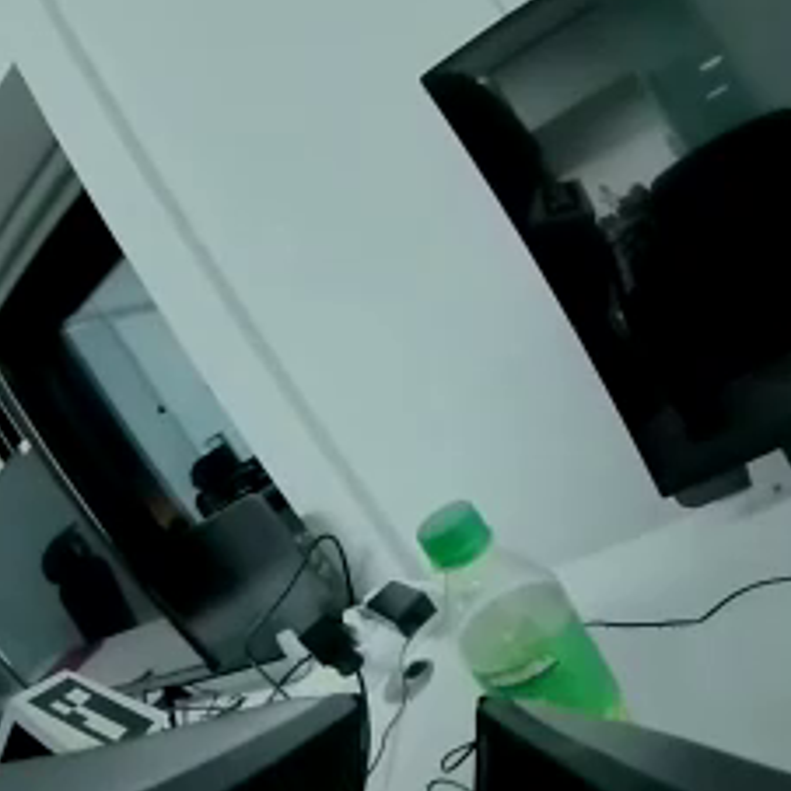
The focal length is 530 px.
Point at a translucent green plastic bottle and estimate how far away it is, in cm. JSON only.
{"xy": [512, 621], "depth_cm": 22.6}
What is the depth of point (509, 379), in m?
0.61
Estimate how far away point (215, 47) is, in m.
0.54
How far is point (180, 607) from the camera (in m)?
0.76
